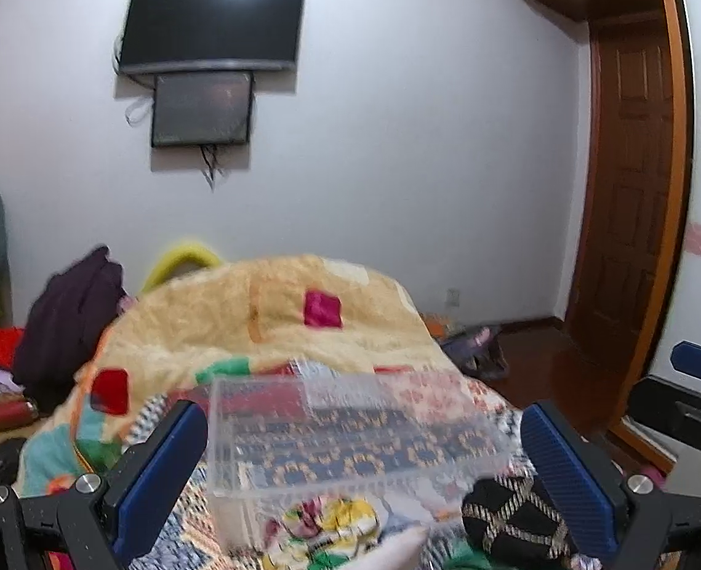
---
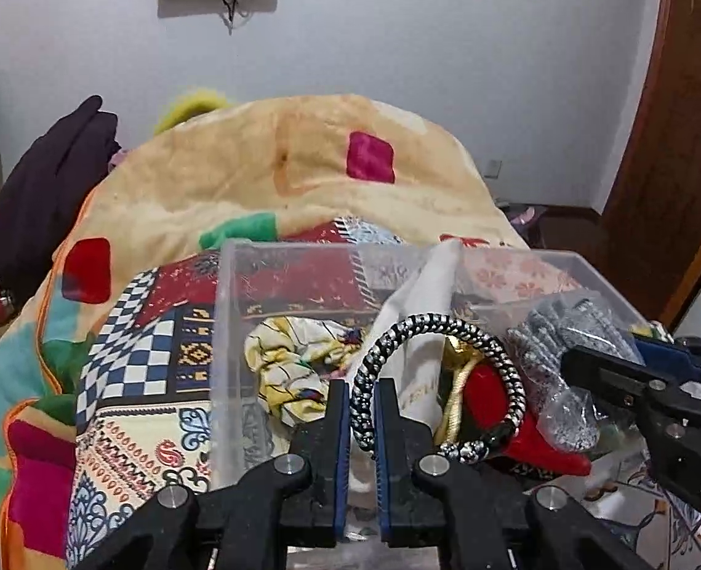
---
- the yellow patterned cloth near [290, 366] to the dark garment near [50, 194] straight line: 58.5 centimetres.
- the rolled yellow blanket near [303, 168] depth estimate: 55.8 centimetres.
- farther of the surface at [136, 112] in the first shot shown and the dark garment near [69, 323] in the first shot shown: The surface at [136, 112] in the first shot shown.
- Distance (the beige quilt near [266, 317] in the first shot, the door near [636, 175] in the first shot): 199.4 centimetres.
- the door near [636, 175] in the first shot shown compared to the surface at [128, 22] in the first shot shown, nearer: The surface at [128, 22] in the first shot shown.
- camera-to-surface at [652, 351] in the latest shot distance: 12.7 centimetres.
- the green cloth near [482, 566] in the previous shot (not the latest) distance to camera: 19.5 centimetres.
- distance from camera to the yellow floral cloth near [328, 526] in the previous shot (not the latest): 21.8 centimetres.
